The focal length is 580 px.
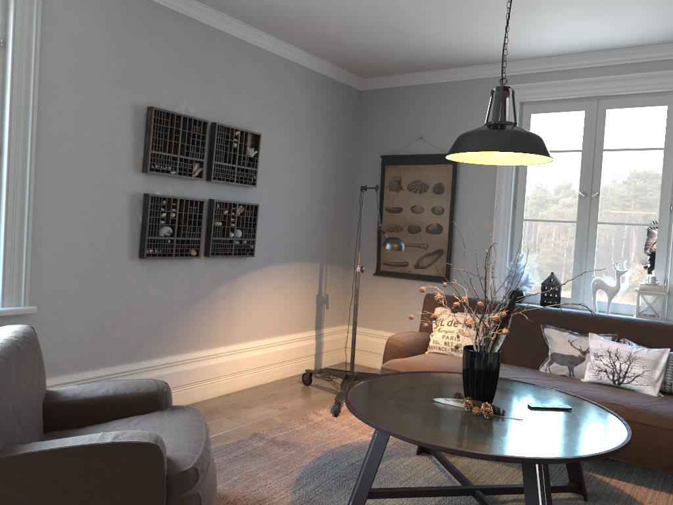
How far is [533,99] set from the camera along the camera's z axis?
471 centimetres

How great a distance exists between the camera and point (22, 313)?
307 cm

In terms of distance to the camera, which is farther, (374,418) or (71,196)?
(71,196)

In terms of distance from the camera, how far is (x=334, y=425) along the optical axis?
3.76 m

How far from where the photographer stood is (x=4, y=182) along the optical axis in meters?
3.01

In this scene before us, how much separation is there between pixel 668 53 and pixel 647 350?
2.17m

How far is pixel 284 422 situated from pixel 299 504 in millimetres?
1021

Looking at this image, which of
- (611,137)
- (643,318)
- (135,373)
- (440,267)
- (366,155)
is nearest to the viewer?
(135,373)

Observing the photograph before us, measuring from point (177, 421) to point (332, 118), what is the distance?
354cm

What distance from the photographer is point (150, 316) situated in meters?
3.82

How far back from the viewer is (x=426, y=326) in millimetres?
2792

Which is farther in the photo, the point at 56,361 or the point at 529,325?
the point at 529,325

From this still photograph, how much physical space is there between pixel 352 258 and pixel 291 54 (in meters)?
2.00

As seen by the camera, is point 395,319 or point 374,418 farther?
point 395,319

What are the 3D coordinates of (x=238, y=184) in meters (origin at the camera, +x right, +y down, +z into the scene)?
(-0.72, -0.48, 4.32)

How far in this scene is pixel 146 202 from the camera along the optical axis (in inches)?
145

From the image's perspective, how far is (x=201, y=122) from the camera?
397 cm

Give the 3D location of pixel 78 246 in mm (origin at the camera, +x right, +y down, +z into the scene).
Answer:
(-1493, -10, 3373)

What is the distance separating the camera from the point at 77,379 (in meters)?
3.40

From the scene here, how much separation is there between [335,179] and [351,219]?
0.48 meters

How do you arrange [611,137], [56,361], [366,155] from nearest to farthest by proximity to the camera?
[56,361] < [611,137] < [366,155]

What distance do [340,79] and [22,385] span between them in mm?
3988

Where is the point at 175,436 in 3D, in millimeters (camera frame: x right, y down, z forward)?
(-625, 726, 2256)
